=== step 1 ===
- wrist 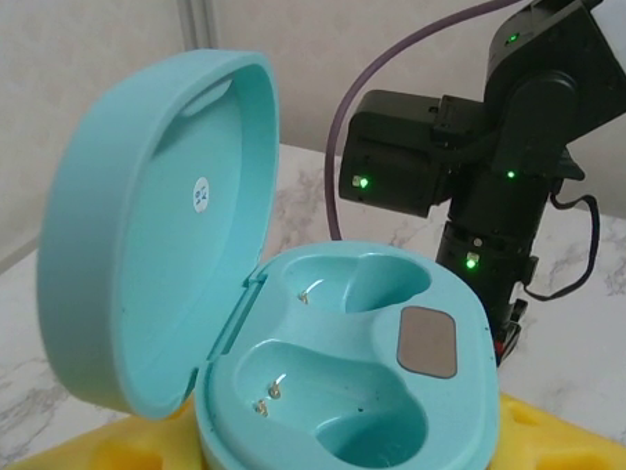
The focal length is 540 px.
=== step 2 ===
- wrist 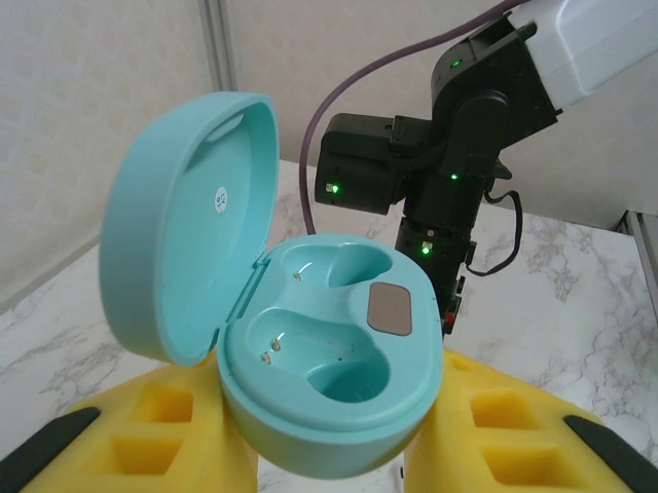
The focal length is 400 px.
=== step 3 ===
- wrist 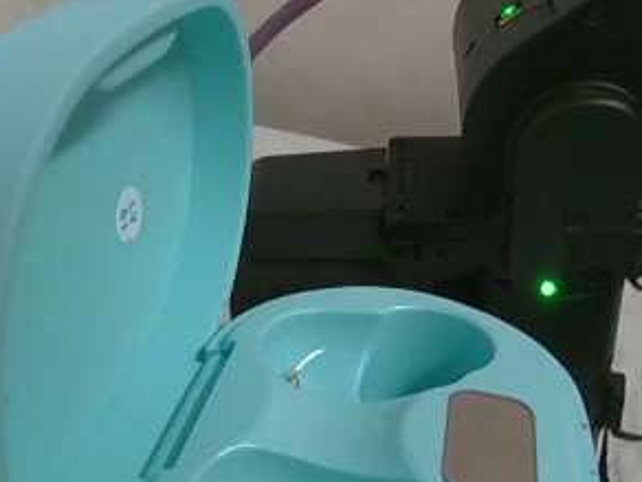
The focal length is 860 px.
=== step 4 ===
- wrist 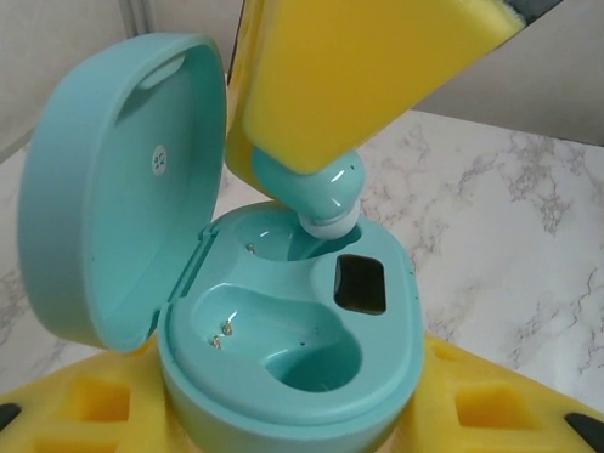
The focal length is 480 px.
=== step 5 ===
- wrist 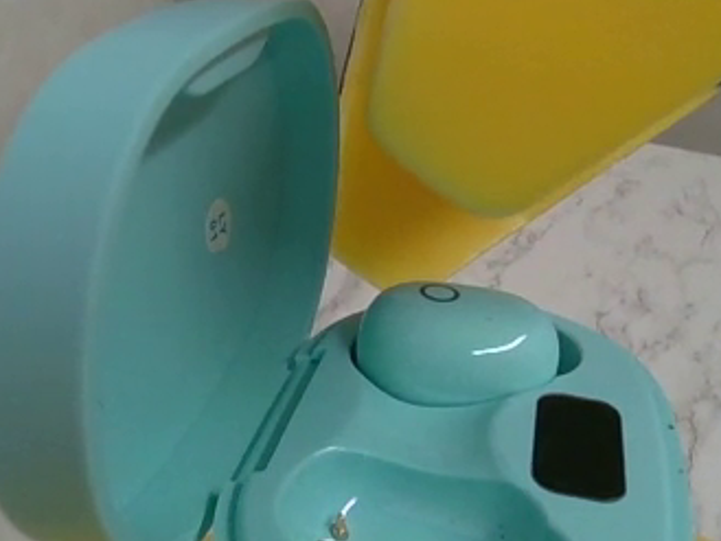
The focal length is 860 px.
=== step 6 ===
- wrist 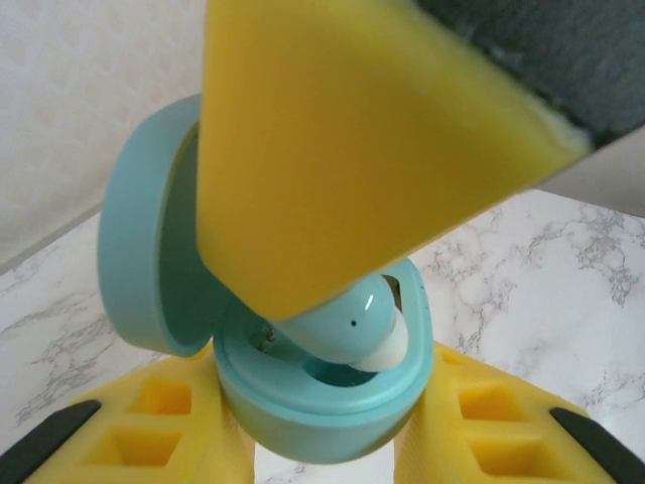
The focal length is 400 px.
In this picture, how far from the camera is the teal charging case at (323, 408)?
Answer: 5.8cm
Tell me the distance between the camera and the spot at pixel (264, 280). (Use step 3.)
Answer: 27.2cm
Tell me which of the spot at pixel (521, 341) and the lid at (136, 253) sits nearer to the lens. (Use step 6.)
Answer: The lid at (136, 253)
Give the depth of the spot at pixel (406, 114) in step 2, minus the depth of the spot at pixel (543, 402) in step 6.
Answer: 63.0cm
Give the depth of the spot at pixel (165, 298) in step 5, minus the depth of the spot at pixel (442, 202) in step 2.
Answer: -21.4cm
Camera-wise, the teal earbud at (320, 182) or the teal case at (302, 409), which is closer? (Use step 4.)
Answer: The teal case
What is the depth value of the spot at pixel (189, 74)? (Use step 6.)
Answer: 63.2cm
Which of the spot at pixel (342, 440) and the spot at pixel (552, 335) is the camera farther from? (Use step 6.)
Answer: The spot at pixel (552, 335)
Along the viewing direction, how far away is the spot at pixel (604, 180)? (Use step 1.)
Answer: 67.0cm
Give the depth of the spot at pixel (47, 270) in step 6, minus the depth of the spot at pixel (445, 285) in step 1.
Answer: 34.5cm
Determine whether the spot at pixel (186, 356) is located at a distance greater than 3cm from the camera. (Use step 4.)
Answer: Yes
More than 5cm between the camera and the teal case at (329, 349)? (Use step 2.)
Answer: Yes
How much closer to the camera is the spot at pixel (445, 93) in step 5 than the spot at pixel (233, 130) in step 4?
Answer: 2.3cm
